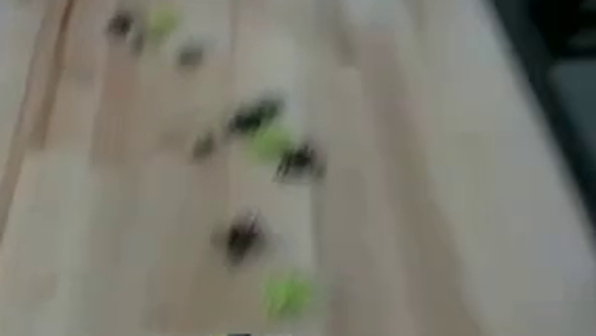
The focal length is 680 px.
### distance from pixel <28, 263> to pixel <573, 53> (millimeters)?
About 594 millimeters

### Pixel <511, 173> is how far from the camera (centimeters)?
About 40.0 centimeters

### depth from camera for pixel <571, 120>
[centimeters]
About 42.6 centimeters

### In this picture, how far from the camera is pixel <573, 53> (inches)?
About 29.3 inches

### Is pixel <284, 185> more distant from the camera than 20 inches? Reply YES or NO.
NO

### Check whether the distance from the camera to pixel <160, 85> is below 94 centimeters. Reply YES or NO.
YES

